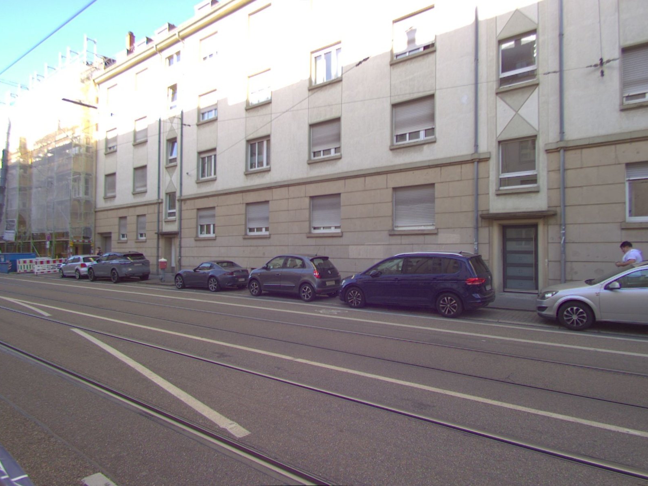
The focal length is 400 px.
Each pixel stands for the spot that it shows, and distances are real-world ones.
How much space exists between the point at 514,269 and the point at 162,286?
1499 cm

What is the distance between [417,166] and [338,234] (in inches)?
167

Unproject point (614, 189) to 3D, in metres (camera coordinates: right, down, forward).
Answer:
(8.20, -1.47, 11.78)

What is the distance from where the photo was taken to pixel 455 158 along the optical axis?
47.0 feet

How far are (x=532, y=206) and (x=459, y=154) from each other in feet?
9.61

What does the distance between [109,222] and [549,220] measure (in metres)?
28.0

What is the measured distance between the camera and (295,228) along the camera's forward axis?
732 inches

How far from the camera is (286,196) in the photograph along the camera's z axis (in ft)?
62.3

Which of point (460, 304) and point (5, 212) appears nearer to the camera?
point (460, 304)

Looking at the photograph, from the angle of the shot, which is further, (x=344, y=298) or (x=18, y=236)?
(x=18, y=236)

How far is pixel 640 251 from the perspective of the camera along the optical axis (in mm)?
10602

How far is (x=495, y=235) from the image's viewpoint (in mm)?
13626

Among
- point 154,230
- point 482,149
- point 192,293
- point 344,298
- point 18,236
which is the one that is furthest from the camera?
point 18,236

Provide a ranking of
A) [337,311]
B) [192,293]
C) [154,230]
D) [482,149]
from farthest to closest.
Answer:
[154,230] → [192,293] → [482,149] → [337,311]

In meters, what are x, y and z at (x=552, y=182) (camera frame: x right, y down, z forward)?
(6.97, -1.78, 12.66)

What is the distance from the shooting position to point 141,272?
69.9 ft

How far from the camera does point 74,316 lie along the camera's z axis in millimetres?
9229

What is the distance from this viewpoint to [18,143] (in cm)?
3605

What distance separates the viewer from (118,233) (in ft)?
93.2

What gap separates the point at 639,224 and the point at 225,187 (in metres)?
17.4

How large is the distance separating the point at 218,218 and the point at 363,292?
40.8 ft

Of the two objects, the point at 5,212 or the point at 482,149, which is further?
the point at 5,212

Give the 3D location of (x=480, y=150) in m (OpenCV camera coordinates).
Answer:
(5.29, -3.03, 13.92)
